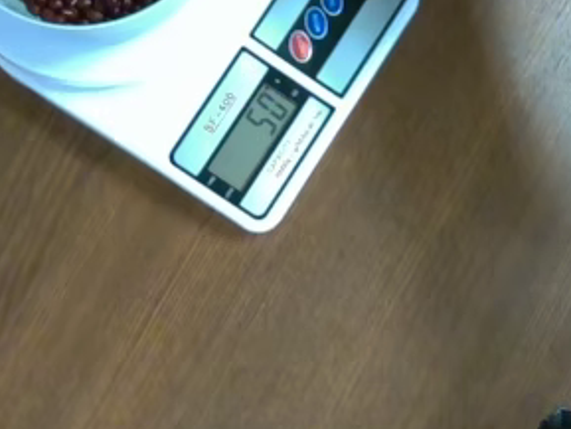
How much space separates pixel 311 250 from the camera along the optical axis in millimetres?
328

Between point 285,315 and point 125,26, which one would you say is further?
point 285,315

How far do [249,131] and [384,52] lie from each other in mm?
80

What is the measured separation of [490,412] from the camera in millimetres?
325

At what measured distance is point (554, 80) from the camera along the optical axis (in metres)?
0.344

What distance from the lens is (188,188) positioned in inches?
12.14

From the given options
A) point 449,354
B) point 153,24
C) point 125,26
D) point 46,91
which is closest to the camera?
point 125,26

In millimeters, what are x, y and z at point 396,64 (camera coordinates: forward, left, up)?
(341, -57, 79)

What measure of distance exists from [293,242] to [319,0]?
0.122 metres

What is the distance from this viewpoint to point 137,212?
326 mm

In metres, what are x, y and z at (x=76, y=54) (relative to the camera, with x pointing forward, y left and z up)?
(0.289, 0.096, 0.074)

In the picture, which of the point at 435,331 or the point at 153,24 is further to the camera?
the point at 435,331

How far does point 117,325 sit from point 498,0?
262mm

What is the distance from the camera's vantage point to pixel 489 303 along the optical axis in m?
0.330

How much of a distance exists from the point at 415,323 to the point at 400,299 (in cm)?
1.4

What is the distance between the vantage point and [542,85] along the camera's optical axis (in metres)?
0.344

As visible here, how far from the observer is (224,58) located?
0.313m

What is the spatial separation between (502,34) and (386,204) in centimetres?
11.1

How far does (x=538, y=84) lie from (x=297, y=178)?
0.139 m

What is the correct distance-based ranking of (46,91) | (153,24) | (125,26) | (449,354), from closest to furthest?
(125,26) → (153,24) → (46,91) → (449,354)

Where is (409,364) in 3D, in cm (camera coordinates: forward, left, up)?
(32.5, -6.1, -7.5)

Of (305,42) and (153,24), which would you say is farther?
(305,42)

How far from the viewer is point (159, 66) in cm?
30.3
